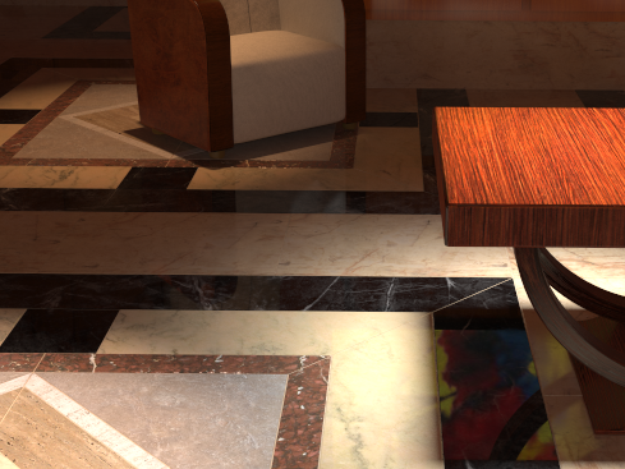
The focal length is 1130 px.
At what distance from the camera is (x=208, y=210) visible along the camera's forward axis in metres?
3.66

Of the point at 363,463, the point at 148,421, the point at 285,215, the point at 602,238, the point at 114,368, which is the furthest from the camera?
the point at 285,215

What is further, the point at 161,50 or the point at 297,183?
the point at 161,50

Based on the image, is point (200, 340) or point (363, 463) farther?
point (200, 340)

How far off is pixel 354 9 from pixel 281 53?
0.36m

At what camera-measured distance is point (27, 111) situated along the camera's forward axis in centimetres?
485

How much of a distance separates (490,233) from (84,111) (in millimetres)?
3071

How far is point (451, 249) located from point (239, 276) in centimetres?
63

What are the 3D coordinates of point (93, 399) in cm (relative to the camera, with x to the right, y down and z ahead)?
(-47, 35, 254)

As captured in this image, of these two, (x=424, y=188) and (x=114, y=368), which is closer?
(x=114, y=368)

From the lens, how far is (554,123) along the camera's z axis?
8.53 ft

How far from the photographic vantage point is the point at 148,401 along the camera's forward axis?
2.52m

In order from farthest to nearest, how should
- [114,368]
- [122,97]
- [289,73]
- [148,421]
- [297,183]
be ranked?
[122,97]
[289,73]
[297,183]
[114,368]
[148,421]

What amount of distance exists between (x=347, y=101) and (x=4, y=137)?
1340mm

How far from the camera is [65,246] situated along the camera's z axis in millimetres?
3391

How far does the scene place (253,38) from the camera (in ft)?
14.1

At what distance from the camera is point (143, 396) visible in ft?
8.33

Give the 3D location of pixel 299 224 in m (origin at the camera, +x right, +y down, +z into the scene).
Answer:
(-0.04, -0.03, 3.53)

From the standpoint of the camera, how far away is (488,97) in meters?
5.00

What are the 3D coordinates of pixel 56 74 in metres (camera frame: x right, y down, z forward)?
(-1.23, -0.77, 5.50)

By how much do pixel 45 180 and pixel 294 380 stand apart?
1.71 meters

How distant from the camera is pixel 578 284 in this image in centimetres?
267

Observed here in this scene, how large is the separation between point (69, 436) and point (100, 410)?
0.36 feet
